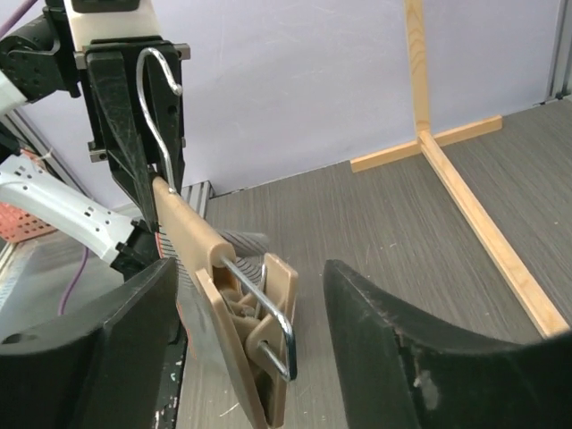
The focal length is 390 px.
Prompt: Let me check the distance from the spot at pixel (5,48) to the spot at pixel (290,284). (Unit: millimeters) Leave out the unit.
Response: 395

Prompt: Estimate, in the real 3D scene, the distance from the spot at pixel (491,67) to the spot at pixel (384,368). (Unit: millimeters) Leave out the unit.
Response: 825

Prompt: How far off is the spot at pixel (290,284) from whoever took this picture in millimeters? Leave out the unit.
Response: 113

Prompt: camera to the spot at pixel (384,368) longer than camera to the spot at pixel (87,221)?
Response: No

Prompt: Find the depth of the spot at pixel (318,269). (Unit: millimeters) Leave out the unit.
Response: 611

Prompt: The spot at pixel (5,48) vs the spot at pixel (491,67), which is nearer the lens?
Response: spot at pixel (5,48)

